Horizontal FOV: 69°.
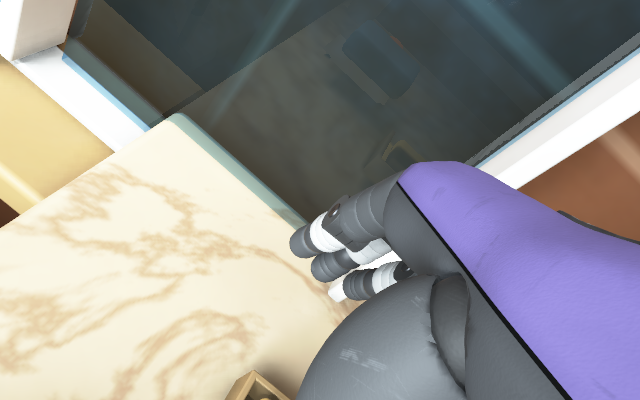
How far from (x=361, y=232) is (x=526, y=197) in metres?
0.07

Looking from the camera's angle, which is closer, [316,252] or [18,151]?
[316,252]

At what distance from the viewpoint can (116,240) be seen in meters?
0.43

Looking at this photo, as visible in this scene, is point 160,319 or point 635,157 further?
point 635,157

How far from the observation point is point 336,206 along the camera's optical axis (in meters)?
0.17

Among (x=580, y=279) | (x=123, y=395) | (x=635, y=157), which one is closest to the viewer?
(x=580, y=279)

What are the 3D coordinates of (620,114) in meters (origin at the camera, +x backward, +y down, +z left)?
(-0.323, -0.060, -0.210)

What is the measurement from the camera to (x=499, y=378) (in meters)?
0.06

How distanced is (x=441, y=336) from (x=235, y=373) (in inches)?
15.24

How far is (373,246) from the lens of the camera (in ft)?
0.61

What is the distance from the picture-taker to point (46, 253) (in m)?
0.39

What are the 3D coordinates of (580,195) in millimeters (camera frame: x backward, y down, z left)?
(-489, -5, -276)

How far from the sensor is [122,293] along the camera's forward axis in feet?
1.33

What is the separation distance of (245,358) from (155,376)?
86mm

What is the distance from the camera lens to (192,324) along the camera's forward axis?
16.84 inches

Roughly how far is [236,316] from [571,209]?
37.3 cm

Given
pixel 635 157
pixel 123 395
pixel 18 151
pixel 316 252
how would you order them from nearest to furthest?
pixel 316 252, pixel 123 395, pixel 635 157, pixel 18 151

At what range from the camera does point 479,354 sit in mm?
68

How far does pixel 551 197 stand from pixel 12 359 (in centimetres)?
51.7

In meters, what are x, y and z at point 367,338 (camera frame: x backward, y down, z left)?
(-0.083, 0.025, -0.009)

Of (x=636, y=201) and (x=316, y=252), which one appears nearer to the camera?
(x=316, y=252)

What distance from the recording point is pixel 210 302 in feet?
1.48

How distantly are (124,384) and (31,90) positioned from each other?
0.36 metres
